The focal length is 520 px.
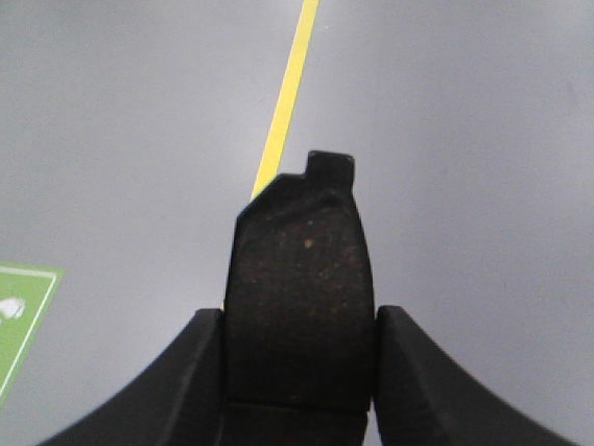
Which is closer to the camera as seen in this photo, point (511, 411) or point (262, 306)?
point (511, 411)

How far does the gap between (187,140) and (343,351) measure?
1.11 meters

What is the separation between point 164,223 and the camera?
41.44 inches

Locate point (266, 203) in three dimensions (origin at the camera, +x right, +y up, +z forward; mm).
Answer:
(-8, 5, 128)

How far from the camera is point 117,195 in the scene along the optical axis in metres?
1.08

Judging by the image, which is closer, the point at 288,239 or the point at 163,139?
the point at 288,239

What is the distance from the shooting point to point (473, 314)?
1.00 m

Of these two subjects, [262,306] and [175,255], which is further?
[175,255]

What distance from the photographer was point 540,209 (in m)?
1.03

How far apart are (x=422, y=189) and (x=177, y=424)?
1017 millimetres

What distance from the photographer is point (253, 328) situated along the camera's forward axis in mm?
114

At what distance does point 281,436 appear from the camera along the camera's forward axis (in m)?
0.11

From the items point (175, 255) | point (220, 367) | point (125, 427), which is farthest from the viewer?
point (175, 255)

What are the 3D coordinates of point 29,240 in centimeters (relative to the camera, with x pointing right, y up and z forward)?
(-53.8, -3.6, 104.9)

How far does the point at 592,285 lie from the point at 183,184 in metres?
0.84

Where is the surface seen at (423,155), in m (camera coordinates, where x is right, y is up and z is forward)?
(0.267, 0.144, 1.091)

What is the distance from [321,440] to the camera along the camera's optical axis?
4.48 inches

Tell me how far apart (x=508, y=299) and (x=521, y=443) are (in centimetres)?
101.2

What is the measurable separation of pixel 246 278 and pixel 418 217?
37.43 inches

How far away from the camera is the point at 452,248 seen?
1020 mm

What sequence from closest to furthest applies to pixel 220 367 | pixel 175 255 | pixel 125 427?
pixel 125 427, pixel 220 367, pixel 175 255

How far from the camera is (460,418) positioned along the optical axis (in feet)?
0.25

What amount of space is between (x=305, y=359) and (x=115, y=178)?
1.07 metres
